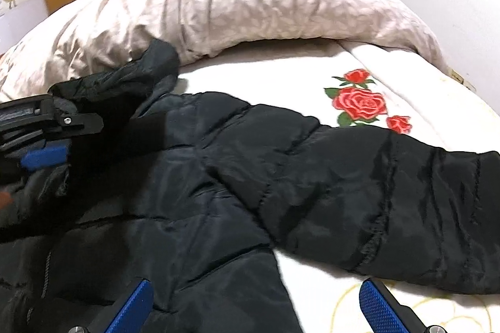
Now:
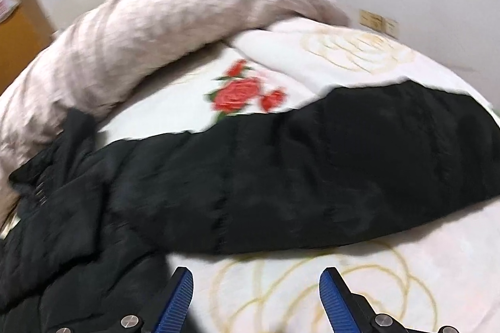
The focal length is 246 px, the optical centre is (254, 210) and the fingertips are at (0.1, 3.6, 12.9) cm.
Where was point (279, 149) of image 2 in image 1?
[431, 184]
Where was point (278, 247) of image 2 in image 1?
[415, 280]
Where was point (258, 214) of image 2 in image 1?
[412, 243]
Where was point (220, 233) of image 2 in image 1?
[364, 250]
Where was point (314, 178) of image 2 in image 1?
[459, 226]
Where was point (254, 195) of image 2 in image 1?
[412, 222]
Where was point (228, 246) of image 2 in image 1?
[367, 266]
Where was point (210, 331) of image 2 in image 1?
out of view
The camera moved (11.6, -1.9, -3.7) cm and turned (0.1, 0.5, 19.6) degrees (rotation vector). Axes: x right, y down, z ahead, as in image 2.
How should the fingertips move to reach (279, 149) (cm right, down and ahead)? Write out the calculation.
Match in image 1: (431, 184)
Lens distortion: too large to triangulate
Depth by eye ≈ 20.9 cm
Right of the camera ≈ 2.2 cm
Down from the camera ≈ -5.4 cm
Offset = (right, down, depth) - fingertips = (2.2, -5.4, 20.9) - (0.1, 3.6, 12.9) = (2.1, -9.0, 8.0) cm
If I closed now, would that point be between the fingertips? no
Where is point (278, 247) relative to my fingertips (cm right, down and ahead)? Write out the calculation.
Match in image 1: (415, 280)
Lens distortion: too large to triangulate
Depth by eye ≈ 19.3 cm
Right of the camera = (x - centre x) · depth / focal length = (278 - 254) · 19.3 / 246 = 1.9 cm
Down from the camera = (y - centre y) · depth / focal length = (247 - 210) · 19.3 / 246 = 2.9 cm
Offset = (right, down, depth) - fingertips = (1.9, 2.9, 19.3) - (0.1, 3.6, 12.9) = (1.8, -0.7, 6.4) cm
If I closed now, would that point be between the fingertips? no
